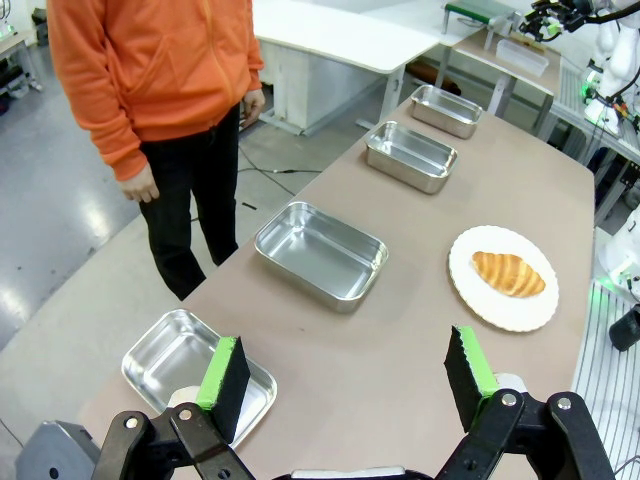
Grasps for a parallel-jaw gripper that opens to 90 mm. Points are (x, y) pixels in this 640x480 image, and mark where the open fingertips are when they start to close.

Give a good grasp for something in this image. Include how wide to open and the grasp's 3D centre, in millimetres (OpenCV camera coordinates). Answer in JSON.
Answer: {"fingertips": [[284, 296], [301, 269]], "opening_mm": 54, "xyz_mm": [-40, 54, 531]}

